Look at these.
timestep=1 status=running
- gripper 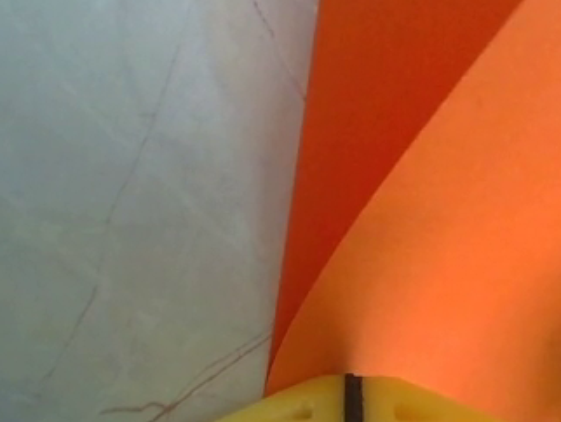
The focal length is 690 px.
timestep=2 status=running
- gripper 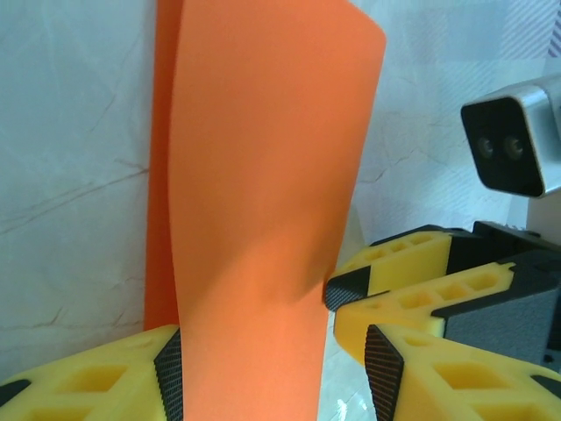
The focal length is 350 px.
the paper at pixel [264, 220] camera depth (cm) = 12
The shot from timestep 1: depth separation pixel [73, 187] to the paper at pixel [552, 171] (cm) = 5
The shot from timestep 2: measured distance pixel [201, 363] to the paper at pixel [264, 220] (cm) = 5
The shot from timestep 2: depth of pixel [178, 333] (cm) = 8
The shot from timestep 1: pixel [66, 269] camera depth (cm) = 7
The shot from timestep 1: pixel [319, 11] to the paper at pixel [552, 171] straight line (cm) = 6
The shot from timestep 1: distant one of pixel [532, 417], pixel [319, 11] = pixel [532, 417]
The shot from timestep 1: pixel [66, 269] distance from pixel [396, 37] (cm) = 5
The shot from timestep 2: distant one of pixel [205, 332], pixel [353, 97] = pixel [353, 97]
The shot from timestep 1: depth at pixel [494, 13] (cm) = 9
